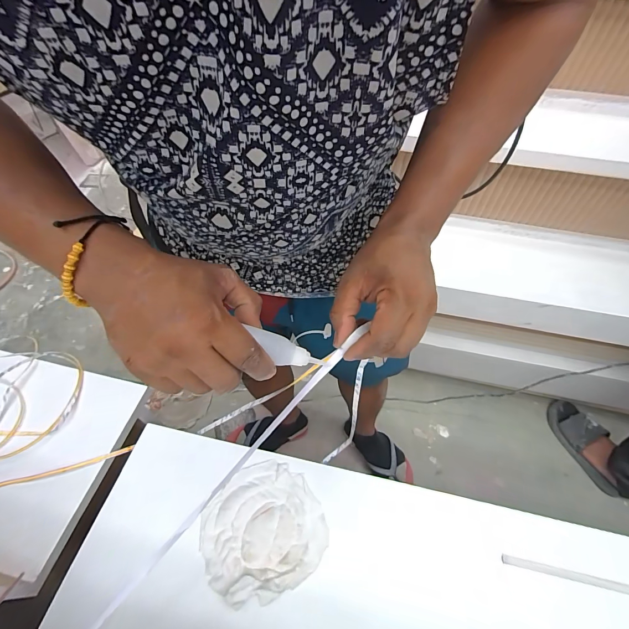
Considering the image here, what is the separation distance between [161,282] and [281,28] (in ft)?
0.546

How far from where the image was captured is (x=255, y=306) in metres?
0.280

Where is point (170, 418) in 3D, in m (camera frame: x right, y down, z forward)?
(-0.468, 0.340, 1.064)

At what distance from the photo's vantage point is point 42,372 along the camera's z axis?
67.0 cm

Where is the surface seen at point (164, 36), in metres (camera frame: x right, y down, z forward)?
(-0.075, -0.139, 0.164)

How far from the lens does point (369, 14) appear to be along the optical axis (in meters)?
0.153

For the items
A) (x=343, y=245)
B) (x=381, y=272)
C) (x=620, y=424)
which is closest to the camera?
(x=381, y=272)

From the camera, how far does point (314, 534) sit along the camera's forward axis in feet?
1.706

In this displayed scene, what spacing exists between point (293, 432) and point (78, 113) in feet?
3.115

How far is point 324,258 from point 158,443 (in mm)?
489

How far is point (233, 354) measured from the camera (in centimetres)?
23.7

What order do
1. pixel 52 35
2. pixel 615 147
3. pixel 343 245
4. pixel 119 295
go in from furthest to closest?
pixel 615 147 > pixel 343 245 > pixel 119 295 > pixel 52 35

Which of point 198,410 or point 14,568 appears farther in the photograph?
point 198,410

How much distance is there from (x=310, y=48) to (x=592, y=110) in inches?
43.20

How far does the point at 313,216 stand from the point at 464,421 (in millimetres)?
1093

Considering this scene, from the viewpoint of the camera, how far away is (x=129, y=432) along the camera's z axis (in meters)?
0.631

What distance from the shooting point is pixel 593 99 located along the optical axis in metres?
0.851

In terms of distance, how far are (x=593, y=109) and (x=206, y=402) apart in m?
1.414

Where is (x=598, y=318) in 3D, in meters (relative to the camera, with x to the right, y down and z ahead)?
(0.671, 0.010, 0.771)

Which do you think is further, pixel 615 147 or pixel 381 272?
pixel 615 147

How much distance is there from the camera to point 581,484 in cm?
101.3

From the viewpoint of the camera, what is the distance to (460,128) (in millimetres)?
279

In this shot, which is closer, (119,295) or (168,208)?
(119,295)
